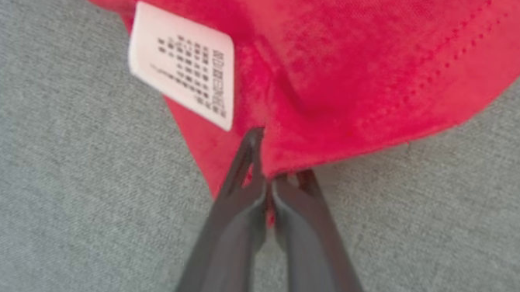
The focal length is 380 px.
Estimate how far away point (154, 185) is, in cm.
11.8
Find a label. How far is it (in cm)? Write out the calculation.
Location: (182, 64)
Edges: (129, 44), (234, 85)
Size in the image = sqrt((234 - 129)^2 + (85 - 44)^2) = 113 px
True size ≈ 2.6 cm
Distance from the camera = focal length * true size / size in the image = 380 * 2.6 / 113 = 8.7 cm
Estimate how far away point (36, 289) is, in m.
0.127
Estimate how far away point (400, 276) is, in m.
0.103
